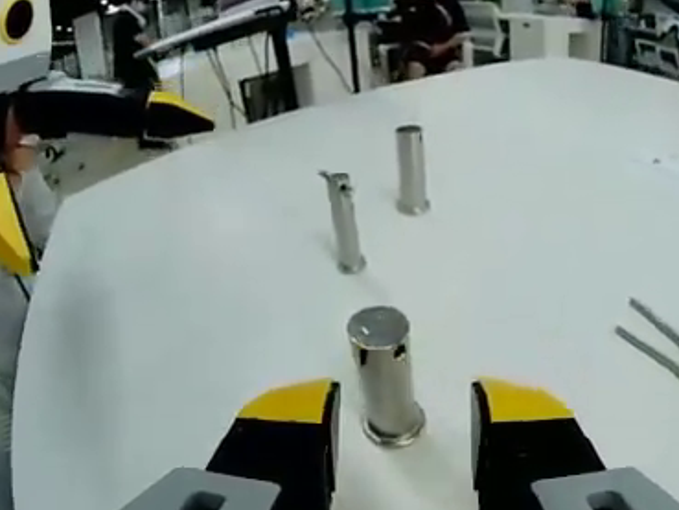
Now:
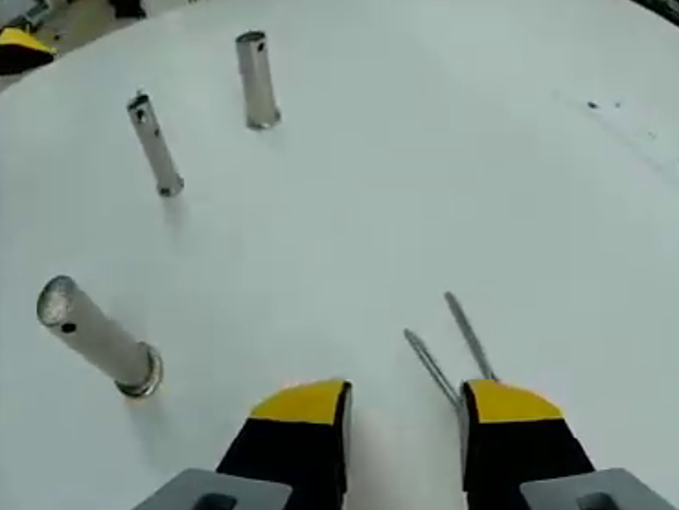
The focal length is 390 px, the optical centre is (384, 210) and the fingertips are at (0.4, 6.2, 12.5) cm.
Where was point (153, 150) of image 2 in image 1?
[344, 225]
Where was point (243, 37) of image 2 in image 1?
[403, 129]
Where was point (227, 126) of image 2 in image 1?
[379, 214]
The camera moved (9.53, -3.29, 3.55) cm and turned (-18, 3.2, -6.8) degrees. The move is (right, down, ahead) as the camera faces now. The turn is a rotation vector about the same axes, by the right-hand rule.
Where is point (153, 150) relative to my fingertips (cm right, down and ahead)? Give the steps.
Match in image 1: (344, 225)
Lens distortion: too large to triangulate
Depth by eye ~ 18.6 cm
Right of the camera ~ -12.8 cm
Down from the camera ~ -3.3 cm
Offset = (right, down, depth) - fingertips = (-12.8, -3.3, 18.6) - (0.4, 6.2, 12.5) = (-13.2, -9.5, 6.1) cm
Is that point where the fingertips would close? no
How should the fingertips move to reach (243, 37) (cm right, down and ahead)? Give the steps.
Match in image 1: (403, 129)
Lens distortion: too large to triangulate
Depth by eye ~ 21.1 cm
Right of the camera ~ -8.6 cm
Down from the camera ~ -10.6 cm
Offset = (right, down, depth) - fingertips = (-8.6, -10.6, 21.1) - (0.4, 6.2, 12.5) = (-9.0, -16.8, 8.6) cm
Is that point where the fingertips would close? no
